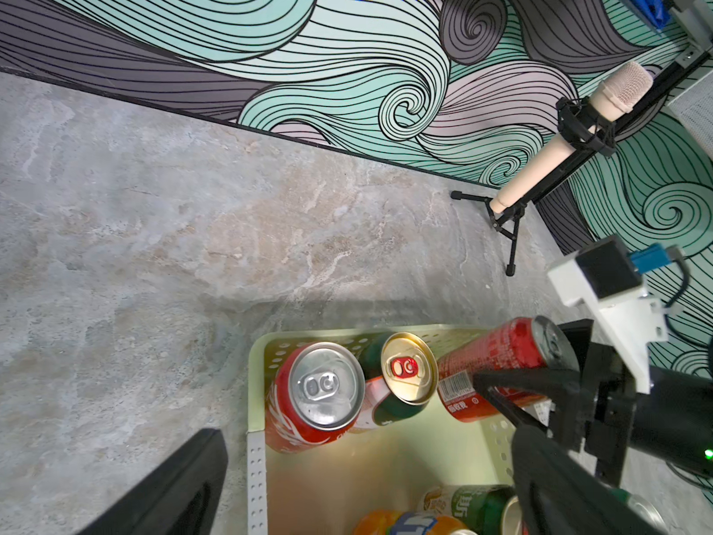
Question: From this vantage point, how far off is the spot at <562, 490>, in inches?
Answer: 2.7 in

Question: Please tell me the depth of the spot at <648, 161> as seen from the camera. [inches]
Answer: 24.0 in

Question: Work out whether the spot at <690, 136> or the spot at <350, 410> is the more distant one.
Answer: the spot at <690, 136>

